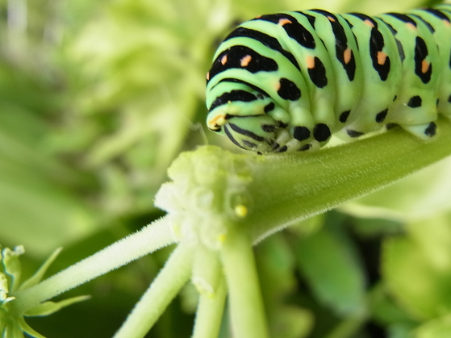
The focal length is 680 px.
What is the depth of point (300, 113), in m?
0.06
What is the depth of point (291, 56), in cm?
6.2
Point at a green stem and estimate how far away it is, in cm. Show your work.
Position in the image: (97, 264)
Edge pixels: (11, 306), (171, 229)
Apparent span = sqrt((171 - 11)^2 + (306 - 229)^2) = 178 px
True span ≈ 1.4 cm
Distance = focal length * true span / apparent span = 680 * 1.4 / 178 = 5.3 cm
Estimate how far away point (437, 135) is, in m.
0.07
